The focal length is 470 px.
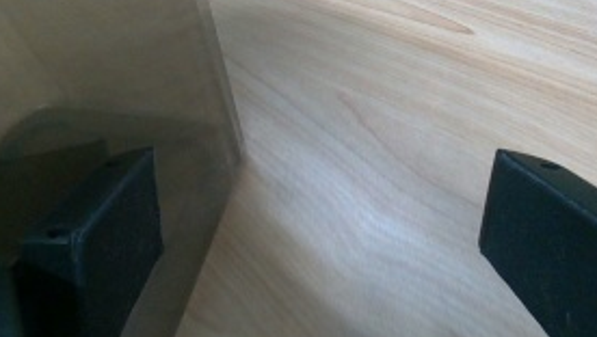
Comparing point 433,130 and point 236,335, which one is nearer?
point 236,335

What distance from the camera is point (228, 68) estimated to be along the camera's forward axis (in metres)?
0.211

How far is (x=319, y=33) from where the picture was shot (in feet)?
0.702

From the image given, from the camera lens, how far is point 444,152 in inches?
6.57

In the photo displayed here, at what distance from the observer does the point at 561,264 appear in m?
0.082

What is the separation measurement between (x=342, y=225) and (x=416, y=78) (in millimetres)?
71

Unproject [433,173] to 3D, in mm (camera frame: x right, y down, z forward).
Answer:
(46, 2, 162)

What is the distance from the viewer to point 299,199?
0.165 meters

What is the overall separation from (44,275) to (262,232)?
0.098 m

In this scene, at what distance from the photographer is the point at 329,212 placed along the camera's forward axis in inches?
6.32

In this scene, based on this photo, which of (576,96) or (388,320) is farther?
(576,96)

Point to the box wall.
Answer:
(22,102)

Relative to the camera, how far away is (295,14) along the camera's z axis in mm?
224

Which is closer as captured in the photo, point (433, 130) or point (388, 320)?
point (388, 320)

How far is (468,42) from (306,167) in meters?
0.088

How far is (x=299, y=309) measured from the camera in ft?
0.470

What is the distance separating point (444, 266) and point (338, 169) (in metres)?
0.049

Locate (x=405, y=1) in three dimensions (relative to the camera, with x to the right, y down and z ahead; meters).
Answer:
(0.049, -0.077, 0.217)
